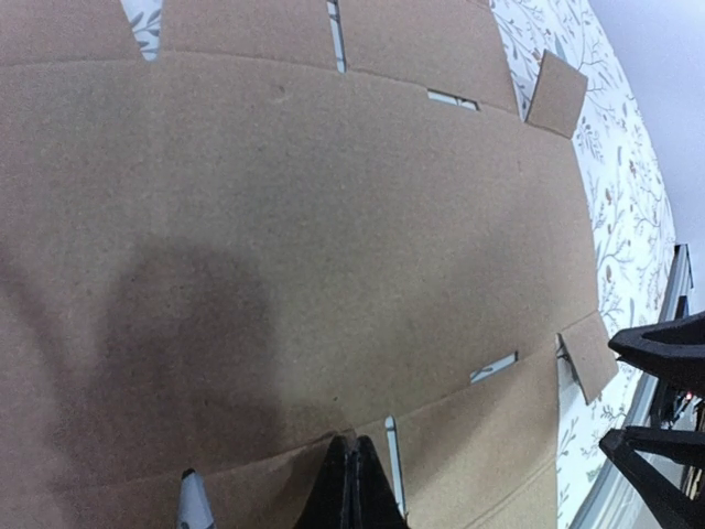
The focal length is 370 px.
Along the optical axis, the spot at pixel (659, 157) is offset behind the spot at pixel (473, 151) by 0.212 meters.
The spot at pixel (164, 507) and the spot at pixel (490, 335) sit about 0.120 meters from each other.
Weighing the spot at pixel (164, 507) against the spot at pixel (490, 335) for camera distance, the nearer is the spot at pixel (164, 507).
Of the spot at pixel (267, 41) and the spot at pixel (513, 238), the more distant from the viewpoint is the spot at pixel (513, 238).
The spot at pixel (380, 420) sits 0.103 meters from the camera.
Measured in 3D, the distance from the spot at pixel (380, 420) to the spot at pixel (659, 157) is 0.487 meters.
